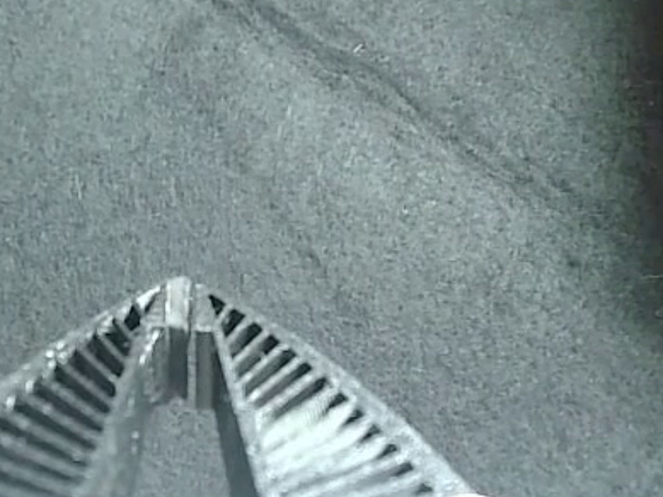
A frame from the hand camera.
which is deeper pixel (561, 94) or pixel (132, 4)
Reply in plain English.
That would be pixel (561, 94).

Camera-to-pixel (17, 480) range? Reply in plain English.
Depth: 8.5 centimeters.

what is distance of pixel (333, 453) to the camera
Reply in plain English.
I'd say 9.4 centimeters.

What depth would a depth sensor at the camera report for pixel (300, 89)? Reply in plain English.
Roughly 22.9 centimeters from the viewpoint.

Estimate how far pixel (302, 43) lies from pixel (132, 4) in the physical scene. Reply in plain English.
Just about 5.2 centimeters.

